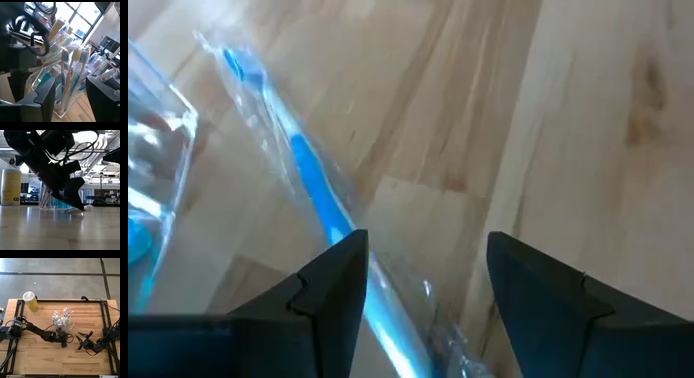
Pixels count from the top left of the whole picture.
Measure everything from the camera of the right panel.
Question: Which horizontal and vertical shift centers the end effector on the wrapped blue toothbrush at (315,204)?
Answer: Needs 1.6 inches left and 0.2 inches up to point at the wrapped blue toothbrush at (315,204).

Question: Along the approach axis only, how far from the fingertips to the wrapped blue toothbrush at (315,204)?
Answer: 1.0 inches from the fingertips.

